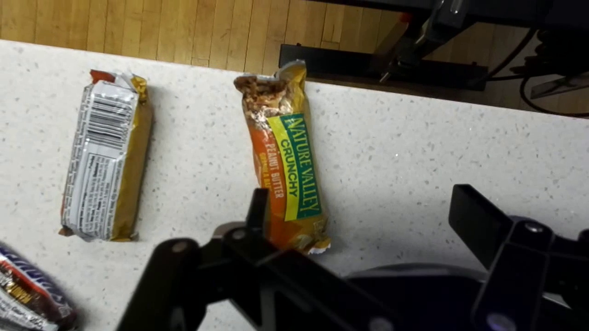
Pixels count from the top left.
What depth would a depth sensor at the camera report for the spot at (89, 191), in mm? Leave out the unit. 217
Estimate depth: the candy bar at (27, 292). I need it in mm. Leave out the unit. 233
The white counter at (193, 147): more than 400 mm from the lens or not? no
